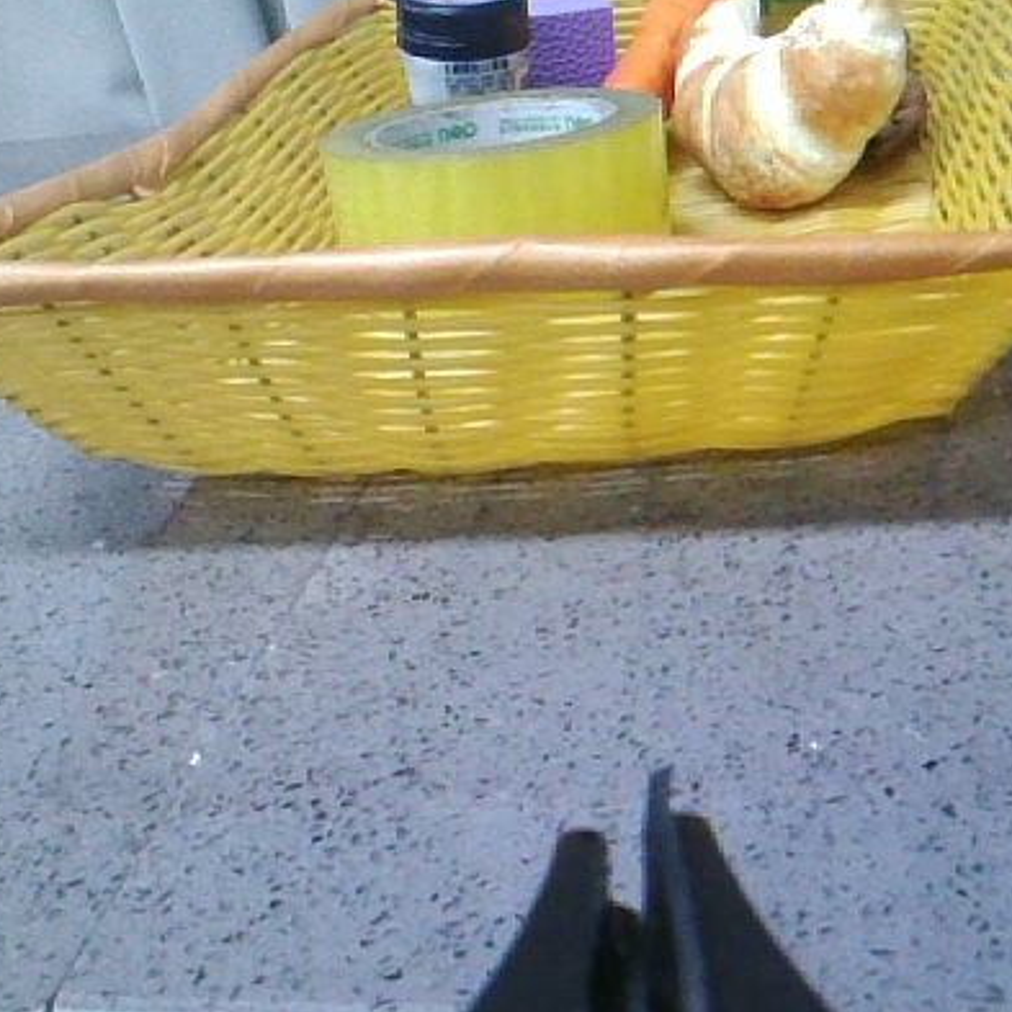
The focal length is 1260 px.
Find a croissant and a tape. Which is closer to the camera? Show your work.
Croissant: pixel (778, 114), depth ≈ 44.1 cm
Tape: pixel (526, 160), depth ≈ 36.8 cm
Comparison: 36.8 < 44.1
Answer: tape
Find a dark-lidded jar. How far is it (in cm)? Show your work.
Location: (462, 37)
Endpoints: (400, 46), (529, 46)
Size in pixels = 529 - 400 = 129 px
Real size ≈ 4.6 cm
Depth = focal length * real size / size in pixels = 1260 * 4.6 / 129 = 44.9 cm
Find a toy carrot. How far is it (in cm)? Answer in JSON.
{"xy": [647, 65], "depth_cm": 50.5}
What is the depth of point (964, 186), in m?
0.414
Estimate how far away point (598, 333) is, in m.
0.269
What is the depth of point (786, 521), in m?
0.294
